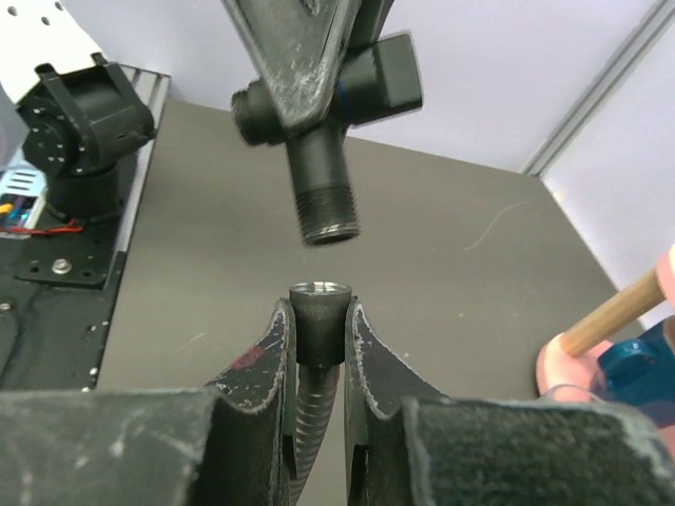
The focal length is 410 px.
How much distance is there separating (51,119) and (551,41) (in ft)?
2.346

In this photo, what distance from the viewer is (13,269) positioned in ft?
1.164

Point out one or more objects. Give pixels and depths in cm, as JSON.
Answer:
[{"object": "fitting", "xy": [364, 89], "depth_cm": 13.3}, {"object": "ribbed black hose", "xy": [313, 421], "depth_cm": 14.2}]

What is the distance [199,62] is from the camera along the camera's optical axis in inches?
24.57

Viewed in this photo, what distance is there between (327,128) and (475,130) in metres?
0.721

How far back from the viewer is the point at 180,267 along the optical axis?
420mm

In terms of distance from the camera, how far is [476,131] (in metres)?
0.780

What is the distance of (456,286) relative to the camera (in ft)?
1.755

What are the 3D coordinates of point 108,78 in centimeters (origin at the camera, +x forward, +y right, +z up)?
(33.7, -18.9, 14.7)

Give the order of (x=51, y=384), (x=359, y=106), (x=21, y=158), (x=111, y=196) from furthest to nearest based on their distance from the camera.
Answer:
(x=21, y=158) → (x=111, y=196) → (x=51, y=384) → (x=359, y=106)

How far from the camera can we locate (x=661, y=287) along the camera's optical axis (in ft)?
1.132

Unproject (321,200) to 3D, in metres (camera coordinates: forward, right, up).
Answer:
(0.133, -0.005, 0.018)

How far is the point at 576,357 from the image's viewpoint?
47.3cm

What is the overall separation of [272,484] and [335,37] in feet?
0.394

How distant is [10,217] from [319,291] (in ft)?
1.308

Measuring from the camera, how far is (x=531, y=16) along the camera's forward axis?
0.634 meters

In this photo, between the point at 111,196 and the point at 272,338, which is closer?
the point at 272,338

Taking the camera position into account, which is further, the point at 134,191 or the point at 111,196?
the point at 134,191
